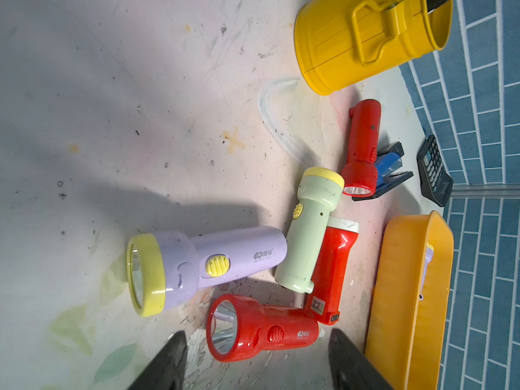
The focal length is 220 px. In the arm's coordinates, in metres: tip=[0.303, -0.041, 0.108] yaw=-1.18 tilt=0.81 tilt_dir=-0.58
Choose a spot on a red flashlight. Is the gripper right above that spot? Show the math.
Red flashlight: pixel (248, 327)
Spot straight below the gripper: (199, 290)
Offset right in the picture ≈ 0.038 m
Offset up in the picture ≈ -0.035 m
Picture right, in the arm's axes = (cos(yaw), sin(yaw)) = (cos(-1.18), sin(-1.18)) = (0.381, -0.925)
Picture up, in the arm's axes = (-sin(yaw), cos(yaw)) = (0.925, 0.381)
Move = offset right × picture right + offset up × picture up = 0.038 × (0.381, -0.925) + (-0.035) × (0.925, 0.381) = (-0.018, -0.048) m
Goal = tip + move = (0.303, -0.041) + (-0.018, -0.048) = (0.285, -0.089) m
Distance to move = √((-0.018)² + (-0.048)²) = 0.051 m
Lined up (within 0.02 m)? 0.051 ≥ 0.02, so no
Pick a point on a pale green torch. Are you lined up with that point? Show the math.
Pale green torch: pixel (320, 190)
Spot straight below the gripper: (199, 290)
Offset right in the picture ≈ 0.135 m
Offset up in the picture ≈ 0.061 m
Picture right, in the arm's axes = (cos(yaw), sin(yaw)) = (cos(-1.18), sin(-1.18)) = (0.381, -0.925)
Picture up, in the arm's axes = (-sin(yaw), cos(yaw)) = (0.925, 0.381)
Move = offset right × picture right + offset up × picture up = 0.135 × (0.381, -0.925) + 0.061 × (0.925, 0.381) = (0.108, -0.102) m
Goal = tip + move = (0.303, -0.041) + (0.108, -0.102) = (0.411, -0.143) m
Distance to move = √(0.108² + (-0.102)²) = 0.149 m
Lined up (within 0.02 m)? 0.149 ≥ 0.02, so no
